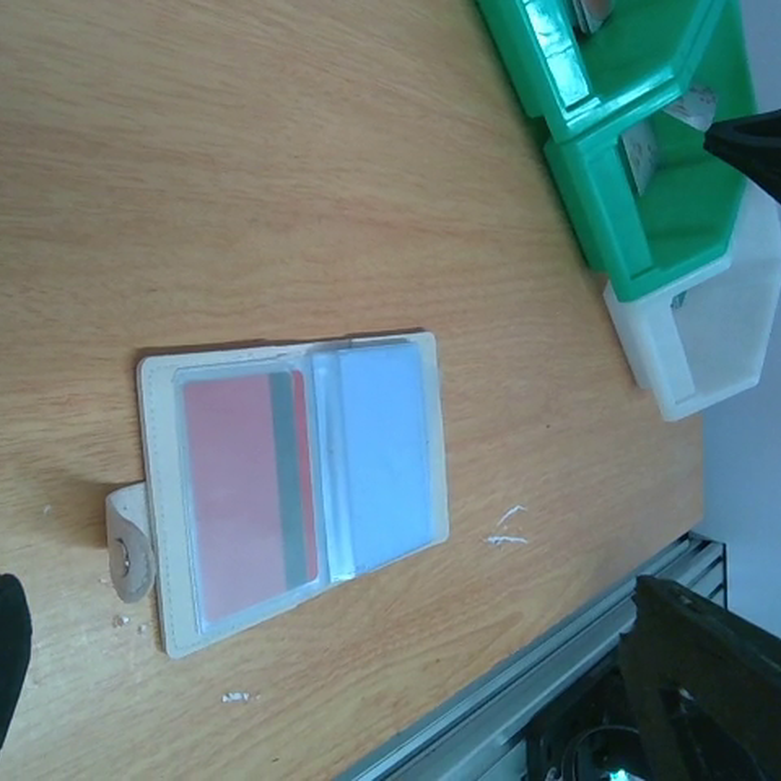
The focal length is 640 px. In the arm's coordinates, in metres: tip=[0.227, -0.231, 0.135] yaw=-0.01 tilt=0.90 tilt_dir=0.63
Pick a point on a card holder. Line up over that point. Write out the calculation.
Card holder: at (295, 456)
Where the gripper would land: (16, 508)
Gap right in the picture ≈ 0.100 m
Gap up in the picture ≈ 0.011 m
Picture right, in the arm's axes = (cos(yaw), sin(yaw)) = (cos(-0.01), sin(-0.01)) = (1.000, -0.010)
Picture up, in the arm's axes = (-sin(yaw), cos(yaw)) = (0.010, 1.000)
Move = gap right × picture right + gap up × picture up = 0.100 × (1.000, -0.010) + 0.011 × (0.010, 1.000) = (0.100, 0.010) m
Goal = tip + move = (0.227, -0.231) + (0.100, 0.010) = (0.327, -0.221) m
Distance to move = √(0.100² + 0.010²) = 0.100 m
Lined up before the move (within 0.02 m)? 0.100 ≥ 0.02, so no
